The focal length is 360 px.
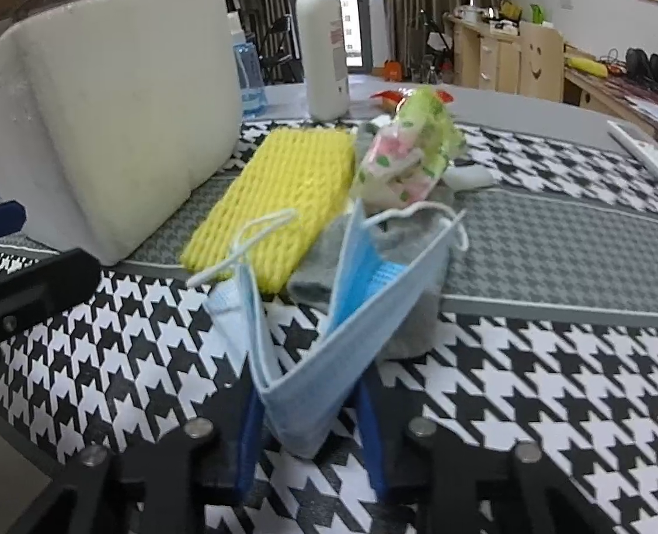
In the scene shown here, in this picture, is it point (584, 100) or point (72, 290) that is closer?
point (72, 290)

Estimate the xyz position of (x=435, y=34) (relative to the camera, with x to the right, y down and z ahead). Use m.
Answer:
(0.920, -1.951, 2.448)

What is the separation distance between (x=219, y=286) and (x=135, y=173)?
9.4 cm

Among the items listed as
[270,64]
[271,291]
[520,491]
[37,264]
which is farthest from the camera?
[270,64]

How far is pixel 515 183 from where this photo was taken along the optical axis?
23.7 cm

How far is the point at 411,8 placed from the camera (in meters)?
2.738

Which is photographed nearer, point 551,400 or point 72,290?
point 72,290

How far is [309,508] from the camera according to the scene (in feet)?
0.323

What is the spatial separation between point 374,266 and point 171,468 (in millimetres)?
96

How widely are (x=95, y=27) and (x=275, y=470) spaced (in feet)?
0.733

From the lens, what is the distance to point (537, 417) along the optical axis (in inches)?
4.47

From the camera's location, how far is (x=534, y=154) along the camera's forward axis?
0.274 m

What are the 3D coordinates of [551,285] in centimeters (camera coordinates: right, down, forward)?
(11.7, 0.9, 16.2)

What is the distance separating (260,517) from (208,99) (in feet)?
0.846

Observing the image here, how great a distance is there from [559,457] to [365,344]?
91 millimetres

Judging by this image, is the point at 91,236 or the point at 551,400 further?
the point at 91,236

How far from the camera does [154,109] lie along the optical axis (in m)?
0.188

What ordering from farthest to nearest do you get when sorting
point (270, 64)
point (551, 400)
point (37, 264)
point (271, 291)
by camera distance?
point (270, 64) → point (271, 291) → point (551, 400) → point (37, 264)

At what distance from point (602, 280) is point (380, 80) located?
3.608 metres

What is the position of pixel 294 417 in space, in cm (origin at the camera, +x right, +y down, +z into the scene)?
(-0.9, 4.1, 9.1)

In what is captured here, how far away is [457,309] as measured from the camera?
158 mm

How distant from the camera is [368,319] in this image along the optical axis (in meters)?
0.098

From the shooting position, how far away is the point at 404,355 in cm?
13.7
